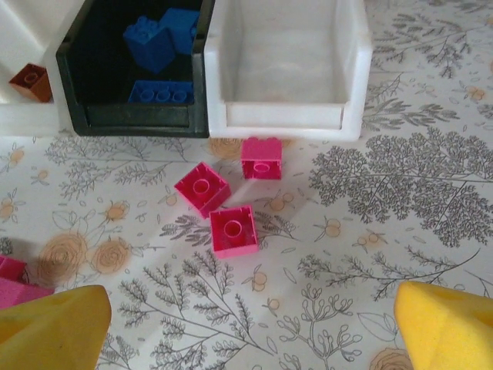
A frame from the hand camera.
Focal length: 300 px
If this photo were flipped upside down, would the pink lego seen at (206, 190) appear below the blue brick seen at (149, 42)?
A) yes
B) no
B)
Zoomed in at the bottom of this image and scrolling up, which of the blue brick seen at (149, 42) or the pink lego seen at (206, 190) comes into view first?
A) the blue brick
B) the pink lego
B)
